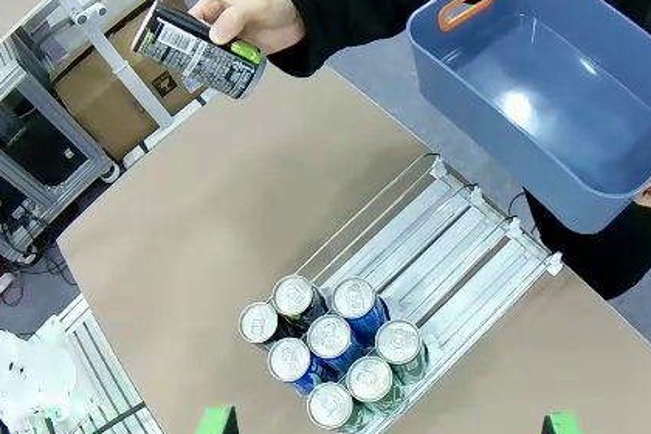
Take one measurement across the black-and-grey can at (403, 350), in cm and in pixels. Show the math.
Physical size ≈ 4.6 cm
Opposite edges: (389, 362), (422, 337)
Size in the image = √((422 − 389)² + (362 − 337)²) = 41 px
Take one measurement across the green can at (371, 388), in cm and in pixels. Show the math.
Physical size ≈ 4.9 cm
Opposite edges: (359, 401), (391, 369)
Size in the image = √((391 − 359)² + (401 − 369)²) = 45 px
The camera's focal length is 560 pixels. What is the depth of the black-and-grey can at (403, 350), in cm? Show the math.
Depth = focal length × physical size ÷ size in the image = 560 × 4.6 ÷ 41 = 62.8 cm
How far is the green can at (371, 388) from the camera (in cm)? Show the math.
Depth = focal length × physical size ÷ size in the image = 560 × 4.9 ÷ 45 = 61.0 cm
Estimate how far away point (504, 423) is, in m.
0.693
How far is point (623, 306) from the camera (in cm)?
161.3
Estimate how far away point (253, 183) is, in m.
0.896
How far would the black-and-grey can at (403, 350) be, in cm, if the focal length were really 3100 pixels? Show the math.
Depth = focal length × physical size ÷ size in the image = 3100 × 4.6 ÷ 41 = 347.8 cm
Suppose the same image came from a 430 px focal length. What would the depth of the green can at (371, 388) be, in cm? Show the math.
Depth = focal length × physical size ÷ size in the image = 430 × 4.9 ÷ 45 = 46.8 cm
